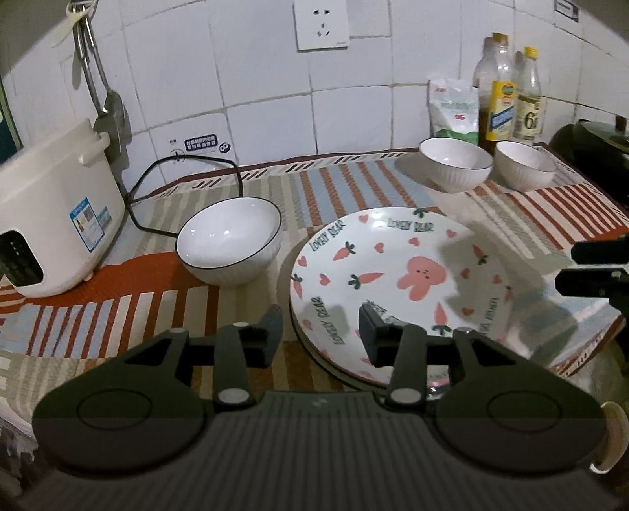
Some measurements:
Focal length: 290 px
Is pixel [239, 56] farther from the camera than pixel [423, 107], or is it the other way around?
A: pixel [239, 56]
B: pixel [423, 107]
B
How far away from the viewer does pixel [163, 197] sit?
A: 0.488 m
B: 1.015 m
A
What's the camera depth reading for pixel [344, 330]?
A: 0.374 m
B: 0.153 m
C: 0.239 m
D: 0.586 m
C
Does pixel [404, 171] fall at a range of less than 0.3 m from the camera?
A: No
B: Yes
A
Say the depth of pixel [335, 382].
A: 0.226 m
B: 0.124 m
A
What is the depth value of pixel [130, 227]?
A: 0.430 m
B: 0.701 m
C: 1.143 m
D: 1.863 m
A
